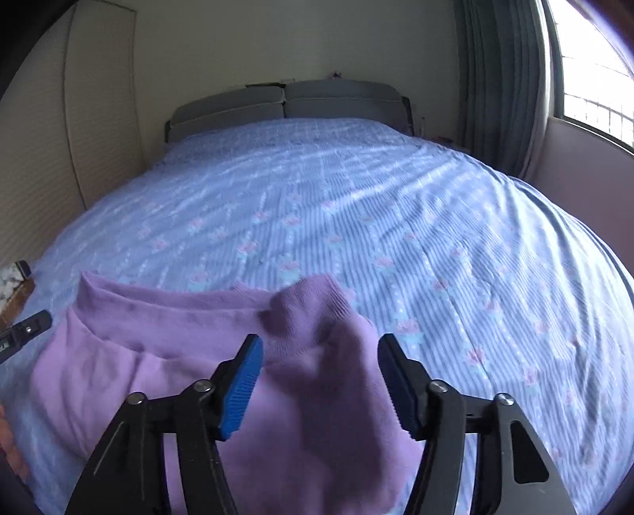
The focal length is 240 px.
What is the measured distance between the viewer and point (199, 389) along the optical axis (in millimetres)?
70

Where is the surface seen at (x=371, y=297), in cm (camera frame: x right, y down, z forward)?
(4.8, 2.4, 22.6)

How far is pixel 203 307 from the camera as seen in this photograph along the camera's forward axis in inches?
8.22

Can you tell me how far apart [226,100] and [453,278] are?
1.882m

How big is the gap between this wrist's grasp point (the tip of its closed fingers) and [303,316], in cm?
4.9

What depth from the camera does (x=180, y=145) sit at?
1.223 meters

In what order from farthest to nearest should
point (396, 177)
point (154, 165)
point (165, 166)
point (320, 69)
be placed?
point (320, 69) → point (154, 165) → point (165, 166) → point (396, 177)

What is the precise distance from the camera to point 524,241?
28.6 cm

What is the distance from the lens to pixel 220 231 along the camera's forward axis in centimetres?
31.9

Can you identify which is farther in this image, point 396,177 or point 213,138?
point 213,138

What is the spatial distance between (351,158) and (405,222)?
39.4 centimetres

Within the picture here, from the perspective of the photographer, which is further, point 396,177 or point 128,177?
point 128,177

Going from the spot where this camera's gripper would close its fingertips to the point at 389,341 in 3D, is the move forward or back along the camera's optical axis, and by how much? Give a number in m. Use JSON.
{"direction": "back", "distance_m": 0.026}

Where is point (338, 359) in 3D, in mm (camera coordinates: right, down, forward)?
(12, 54, 145)

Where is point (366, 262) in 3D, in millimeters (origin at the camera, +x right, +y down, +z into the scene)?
(51, -10, 263)

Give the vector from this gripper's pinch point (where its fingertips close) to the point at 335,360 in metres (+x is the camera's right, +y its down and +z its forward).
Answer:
(0.009, 0.019, 0.017)

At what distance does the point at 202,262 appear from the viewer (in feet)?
0.879

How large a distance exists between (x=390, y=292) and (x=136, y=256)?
34.9 cm

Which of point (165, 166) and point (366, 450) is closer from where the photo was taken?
point (366, 450)

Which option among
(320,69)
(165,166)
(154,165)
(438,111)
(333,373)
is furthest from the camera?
(438,111)

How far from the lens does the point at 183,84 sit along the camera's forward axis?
1.347 meters

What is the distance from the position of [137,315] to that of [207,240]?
5.73 inches

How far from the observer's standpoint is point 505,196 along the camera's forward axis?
43.4cm

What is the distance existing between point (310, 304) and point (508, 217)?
1.368ft

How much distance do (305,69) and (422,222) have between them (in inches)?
76.61

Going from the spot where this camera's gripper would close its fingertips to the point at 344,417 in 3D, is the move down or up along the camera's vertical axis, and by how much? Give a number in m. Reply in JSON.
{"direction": "down", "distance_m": 0.045}

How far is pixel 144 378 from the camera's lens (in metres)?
0.132
